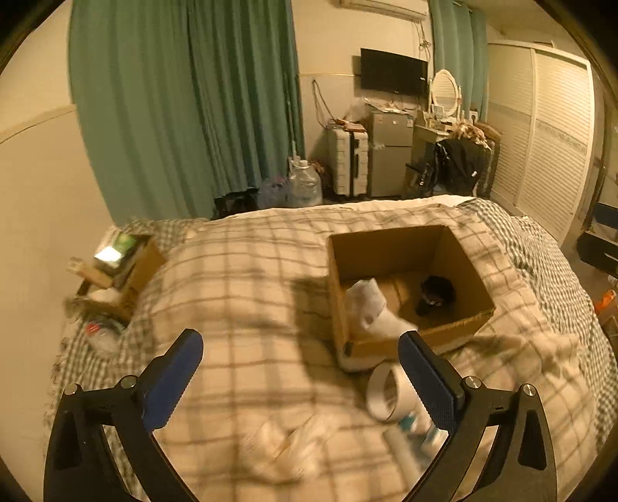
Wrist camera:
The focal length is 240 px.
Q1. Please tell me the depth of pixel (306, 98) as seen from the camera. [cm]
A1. 176.7 centimetres or so.

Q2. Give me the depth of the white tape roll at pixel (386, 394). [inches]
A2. Roughly 10.6 inches.

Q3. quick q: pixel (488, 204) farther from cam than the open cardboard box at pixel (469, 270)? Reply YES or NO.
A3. YES

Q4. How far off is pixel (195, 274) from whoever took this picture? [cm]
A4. Pixel (195, 274) sits about 37.2 centimetres away.

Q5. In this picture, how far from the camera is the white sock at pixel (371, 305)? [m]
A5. It's roughly 0.346 metres from the lens.

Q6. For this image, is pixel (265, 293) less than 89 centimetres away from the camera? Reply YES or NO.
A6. YES

